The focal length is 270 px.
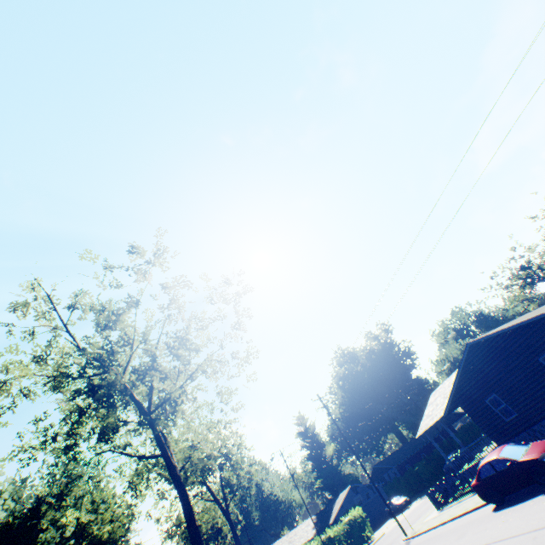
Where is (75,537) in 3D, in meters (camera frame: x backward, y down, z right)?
(-43.31, 42.16, -31.33)

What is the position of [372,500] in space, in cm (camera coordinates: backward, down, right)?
(-4309, 3602, 1582)

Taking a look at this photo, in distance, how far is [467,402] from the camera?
21.0 m

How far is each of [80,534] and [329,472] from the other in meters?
46.7

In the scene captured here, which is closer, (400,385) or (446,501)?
(446,501)

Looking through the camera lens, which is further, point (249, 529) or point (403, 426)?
point (403, 426)

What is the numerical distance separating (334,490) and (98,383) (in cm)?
6361

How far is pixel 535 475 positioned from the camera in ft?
39.5

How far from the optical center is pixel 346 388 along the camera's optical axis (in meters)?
70.0

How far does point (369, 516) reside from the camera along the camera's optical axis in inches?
1628

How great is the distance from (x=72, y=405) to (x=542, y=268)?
78193mm

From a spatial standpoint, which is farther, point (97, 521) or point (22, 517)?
point (97, 521)

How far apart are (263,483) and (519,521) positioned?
74110mm

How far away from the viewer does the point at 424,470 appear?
39.2 metres

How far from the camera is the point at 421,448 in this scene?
56.3m

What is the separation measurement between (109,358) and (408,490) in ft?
177

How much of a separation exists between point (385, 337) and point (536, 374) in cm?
5789

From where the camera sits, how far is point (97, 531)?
4375 cm

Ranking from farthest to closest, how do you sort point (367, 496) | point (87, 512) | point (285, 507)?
1. point (285, 507)
2. point (87, 512)
3. point (367, 496)

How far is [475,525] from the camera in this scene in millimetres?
13195

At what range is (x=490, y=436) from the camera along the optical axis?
19.9m

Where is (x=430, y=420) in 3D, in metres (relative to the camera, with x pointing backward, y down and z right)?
(-24.03, 13.03, 13.93)

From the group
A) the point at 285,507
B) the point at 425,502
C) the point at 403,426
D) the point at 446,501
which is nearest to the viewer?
the point at 446,501
